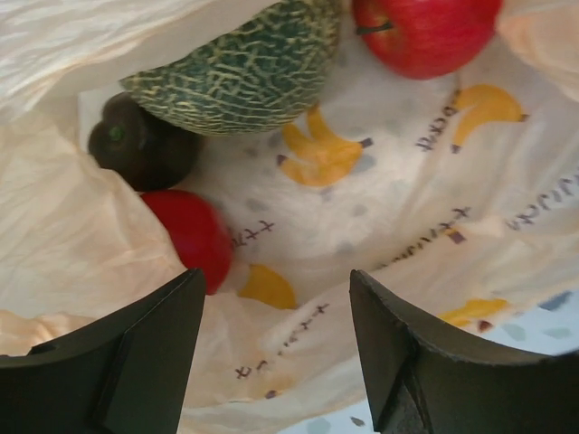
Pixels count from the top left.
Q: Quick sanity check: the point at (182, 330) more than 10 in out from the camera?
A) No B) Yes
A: A
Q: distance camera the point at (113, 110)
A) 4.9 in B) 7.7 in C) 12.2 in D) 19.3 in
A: B
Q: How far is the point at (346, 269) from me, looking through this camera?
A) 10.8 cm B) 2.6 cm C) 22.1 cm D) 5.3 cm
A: C
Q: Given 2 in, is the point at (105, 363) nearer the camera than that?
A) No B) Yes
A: A
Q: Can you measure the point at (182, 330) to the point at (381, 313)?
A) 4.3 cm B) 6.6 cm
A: B
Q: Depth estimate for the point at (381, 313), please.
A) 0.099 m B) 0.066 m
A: A
